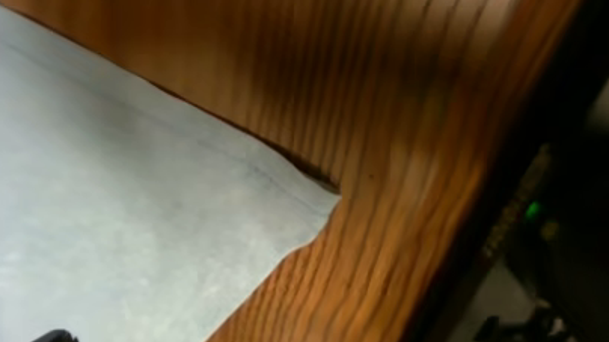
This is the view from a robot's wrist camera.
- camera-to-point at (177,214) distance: 16.9 cm
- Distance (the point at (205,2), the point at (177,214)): 7.4 cm
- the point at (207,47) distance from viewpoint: 13.8 cm
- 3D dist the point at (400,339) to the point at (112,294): 11.8 cm
